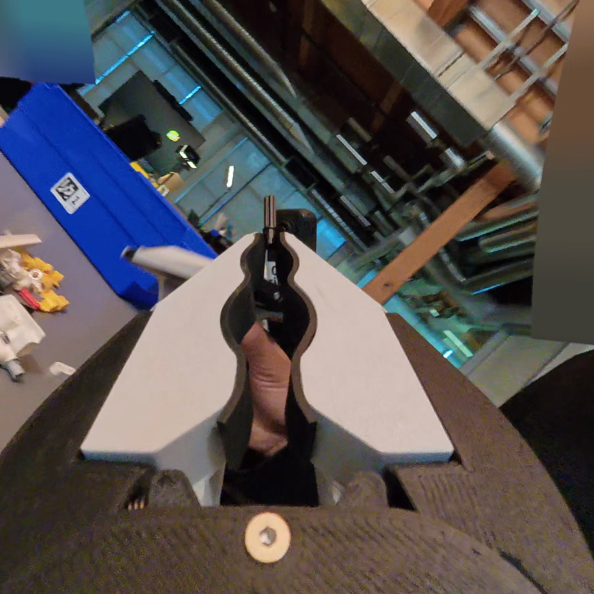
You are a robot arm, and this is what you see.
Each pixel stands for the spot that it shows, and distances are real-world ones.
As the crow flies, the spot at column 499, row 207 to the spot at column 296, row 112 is 120.8 in.
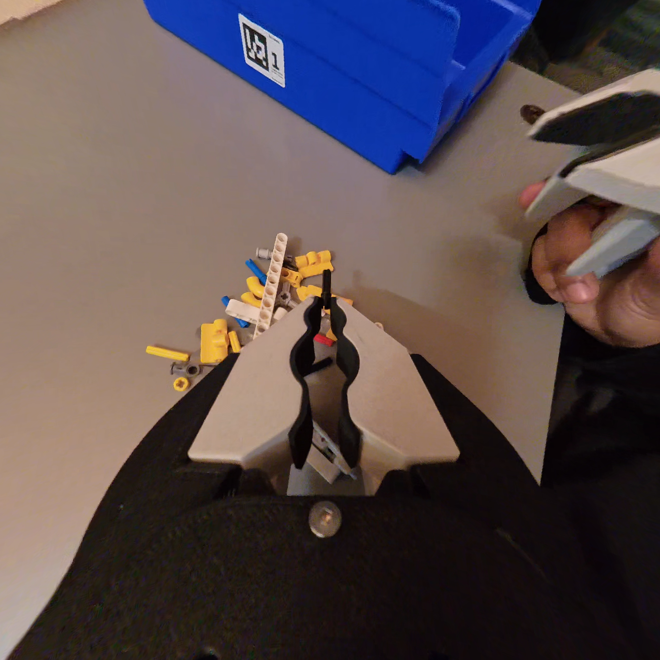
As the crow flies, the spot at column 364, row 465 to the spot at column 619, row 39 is 133.2 in.
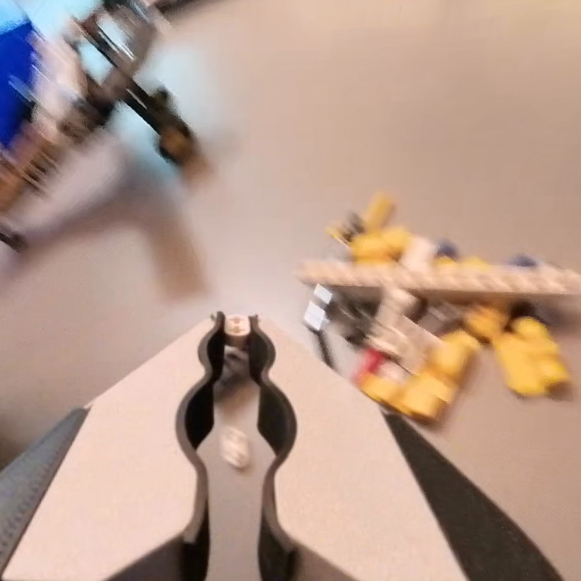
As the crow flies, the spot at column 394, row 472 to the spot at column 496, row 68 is 10.7 in.
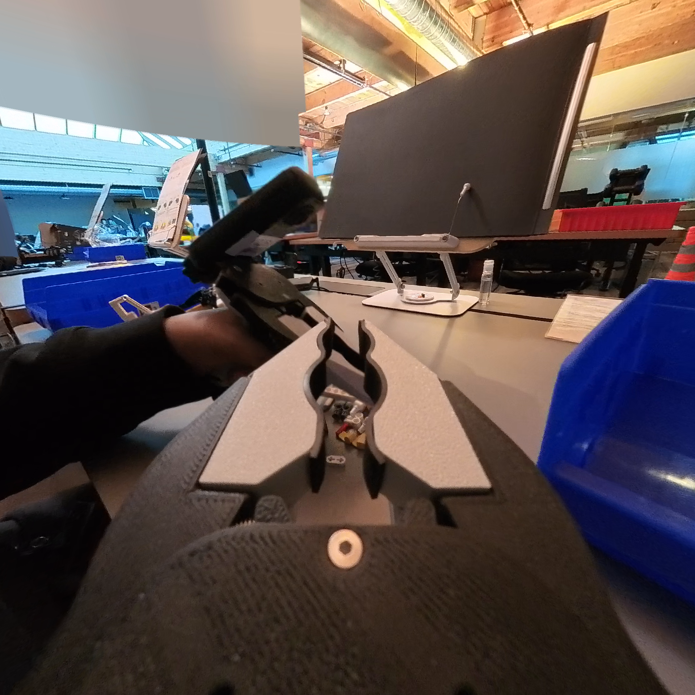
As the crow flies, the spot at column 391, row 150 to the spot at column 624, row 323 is 20.5 in.
